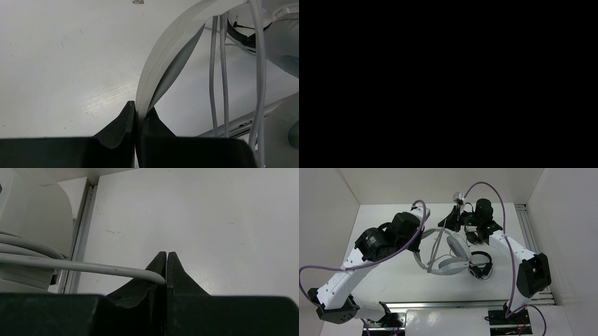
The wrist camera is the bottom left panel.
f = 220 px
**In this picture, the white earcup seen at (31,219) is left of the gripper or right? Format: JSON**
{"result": "left"}

